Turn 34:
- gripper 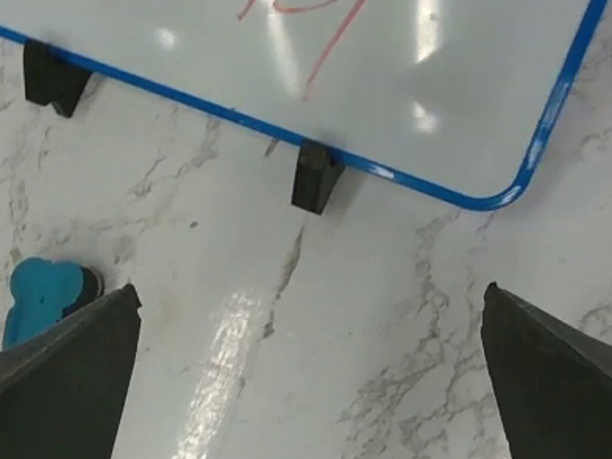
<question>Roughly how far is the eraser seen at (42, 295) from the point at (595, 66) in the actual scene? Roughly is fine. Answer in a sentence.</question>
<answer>The real-world distance between the eraser seen at (42, 295) and the point at (595, 66) is approximately 28 cm.</answer>
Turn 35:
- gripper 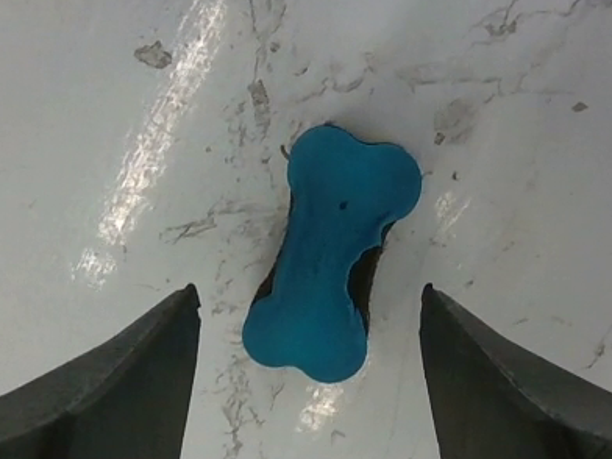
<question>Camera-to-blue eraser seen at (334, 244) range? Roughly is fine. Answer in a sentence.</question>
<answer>The estimated depth of the blue eraser seen at (334, 244) from the camera is 17 cm.</answer>
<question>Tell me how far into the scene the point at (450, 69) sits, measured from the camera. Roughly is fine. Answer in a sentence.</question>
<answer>In camera coordinates, the point at (450, 69) has a depth of 18 cm.</answer>
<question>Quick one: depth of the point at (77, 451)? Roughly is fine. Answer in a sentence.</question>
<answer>The point at (77, 451) has a depth from the camera of 8 cm.</answer>
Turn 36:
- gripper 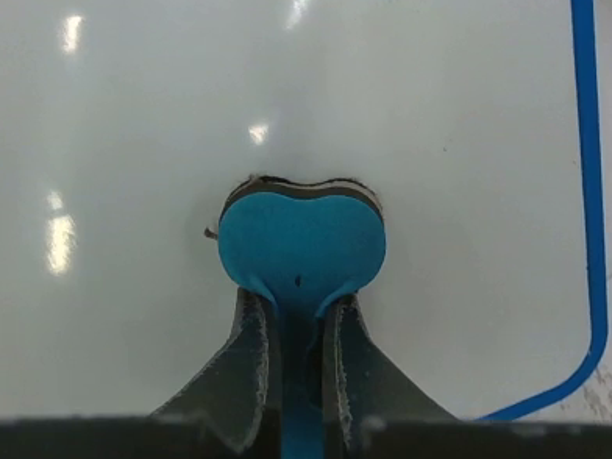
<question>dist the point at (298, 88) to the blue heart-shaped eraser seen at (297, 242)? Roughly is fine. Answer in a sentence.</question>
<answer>The actual distance between the point at (298, 88) and the blue heart-shaped eraser seen at (297, 242) is close to 4 cm.</answer>
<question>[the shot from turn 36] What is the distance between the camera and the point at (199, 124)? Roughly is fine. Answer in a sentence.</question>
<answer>Seen from the camera, the point at (199, 124) lies at a depth of 14 cm.</answer>
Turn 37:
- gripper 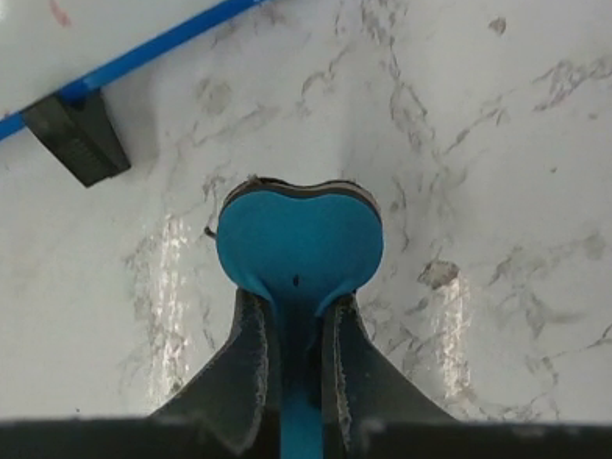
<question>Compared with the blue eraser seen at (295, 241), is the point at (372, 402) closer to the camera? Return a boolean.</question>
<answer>True</answer>
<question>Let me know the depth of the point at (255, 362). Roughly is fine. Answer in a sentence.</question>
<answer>The point at (255, 362) has a depth from the camera of 10 cm.</answer>
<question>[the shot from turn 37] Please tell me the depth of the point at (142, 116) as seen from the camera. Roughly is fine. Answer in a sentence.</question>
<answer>The point at (142, 116) lies at roughly 21 cm from the camera.</answer>
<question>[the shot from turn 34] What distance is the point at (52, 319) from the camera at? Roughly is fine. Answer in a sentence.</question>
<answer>The camera sees the point at (52, 319) at a depth of 28 cm.</answer>
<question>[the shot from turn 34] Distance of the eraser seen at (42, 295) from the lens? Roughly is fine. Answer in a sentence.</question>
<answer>The eraser seen at (42, 295) sits 28 cm from the camera.</answer>
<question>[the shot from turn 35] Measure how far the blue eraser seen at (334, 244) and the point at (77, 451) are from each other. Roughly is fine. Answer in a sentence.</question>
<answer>Taking depth into account, the blue eraser seen at (334, 244) and the point at (77, 451) are 11 cm apart.</answer>
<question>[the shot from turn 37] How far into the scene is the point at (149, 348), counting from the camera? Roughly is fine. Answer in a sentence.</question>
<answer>Relative to the camera, the point at (149, 348) sits at a depth of 21 cm.</answer>
